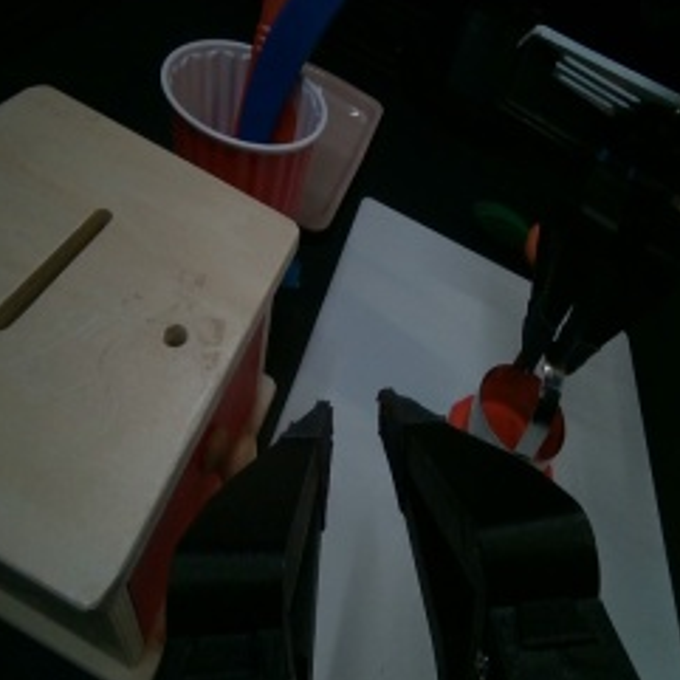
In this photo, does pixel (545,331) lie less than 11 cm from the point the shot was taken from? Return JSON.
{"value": false}
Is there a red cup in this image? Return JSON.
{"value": true}
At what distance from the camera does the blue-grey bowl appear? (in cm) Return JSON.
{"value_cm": null}
